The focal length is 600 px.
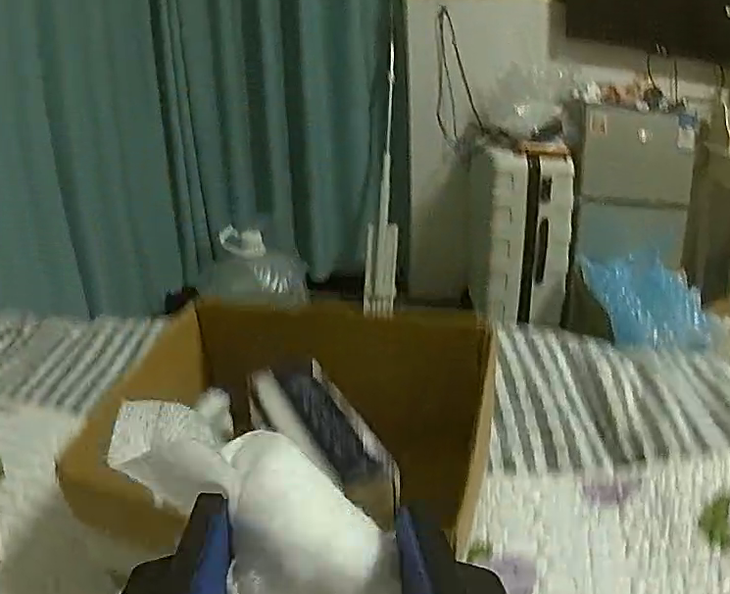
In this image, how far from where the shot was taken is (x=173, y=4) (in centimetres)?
198.3

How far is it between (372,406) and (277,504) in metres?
0.34

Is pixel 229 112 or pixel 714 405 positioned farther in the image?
pixel 229 112

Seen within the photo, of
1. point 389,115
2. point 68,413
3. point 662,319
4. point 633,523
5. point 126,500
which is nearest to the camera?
point 126,500

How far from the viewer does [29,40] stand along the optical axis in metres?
1.28

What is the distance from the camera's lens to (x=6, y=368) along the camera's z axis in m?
0.56

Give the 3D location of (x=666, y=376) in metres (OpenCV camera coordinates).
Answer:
(0.303, 0.073, 0.548)

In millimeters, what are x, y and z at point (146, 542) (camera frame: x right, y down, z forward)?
(-116, 130, 288)

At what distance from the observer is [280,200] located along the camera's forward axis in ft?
7.61

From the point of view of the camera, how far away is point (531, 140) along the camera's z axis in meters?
1.79

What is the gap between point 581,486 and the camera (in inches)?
16.08

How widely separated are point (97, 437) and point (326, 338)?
6.85 inches

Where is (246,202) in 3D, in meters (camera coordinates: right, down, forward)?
(-0.461, -0.377, 2.337)

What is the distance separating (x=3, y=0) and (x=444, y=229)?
1.68 m

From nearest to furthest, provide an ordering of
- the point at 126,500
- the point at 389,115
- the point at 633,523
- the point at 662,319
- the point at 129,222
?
the point at 126,500
the point at 633,523
the point at 662,319
the point at 129,222
the point at 389,115

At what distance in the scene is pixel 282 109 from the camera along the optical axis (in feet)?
7.20

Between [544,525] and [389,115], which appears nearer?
[544,525]

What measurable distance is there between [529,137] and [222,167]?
1.17 metres

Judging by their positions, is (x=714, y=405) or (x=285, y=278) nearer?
(x=714, y=405)

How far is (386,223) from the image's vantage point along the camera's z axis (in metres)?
2.22

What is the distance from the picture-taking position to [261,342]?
0.44 meters

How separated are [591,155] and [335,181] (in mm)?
989

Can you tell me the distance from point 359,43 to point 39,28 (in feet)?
3.77
